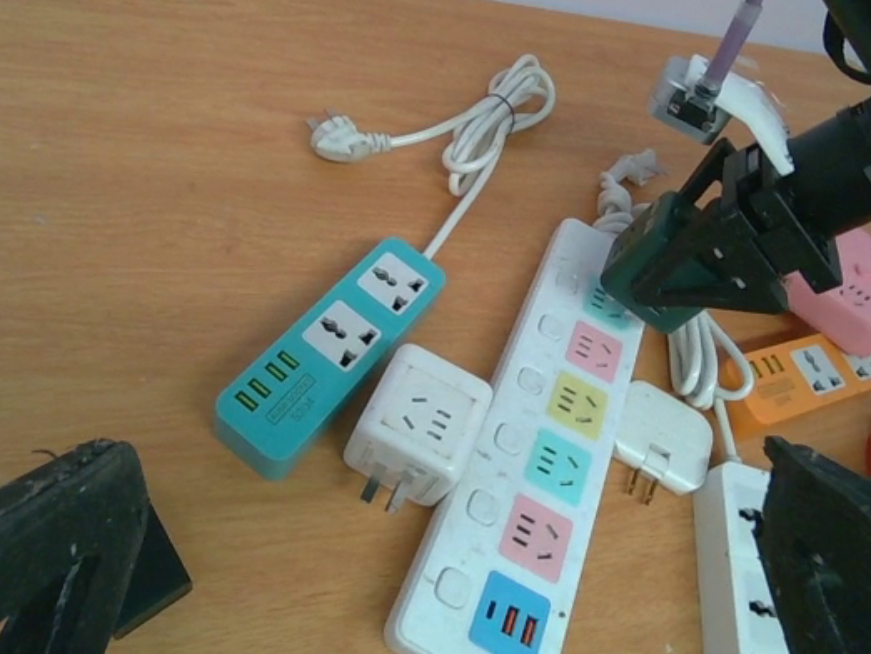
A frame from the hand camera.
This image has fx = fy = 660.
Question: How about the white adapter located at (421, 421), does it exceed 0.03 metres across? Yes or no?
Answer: Yes.

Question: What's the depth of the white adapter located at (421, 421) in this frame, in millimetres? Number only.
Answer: 323

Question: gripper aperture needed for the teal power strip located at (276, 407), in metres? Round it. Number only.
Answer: 0.05

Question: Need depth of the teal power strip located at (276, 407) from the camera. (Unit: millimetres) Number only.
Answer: 333

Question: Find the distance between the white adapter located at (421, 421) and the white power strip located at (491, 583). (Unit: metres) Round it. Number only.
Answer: 0.08

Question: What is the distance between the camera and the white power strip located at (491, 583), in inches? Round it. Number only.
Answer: 12

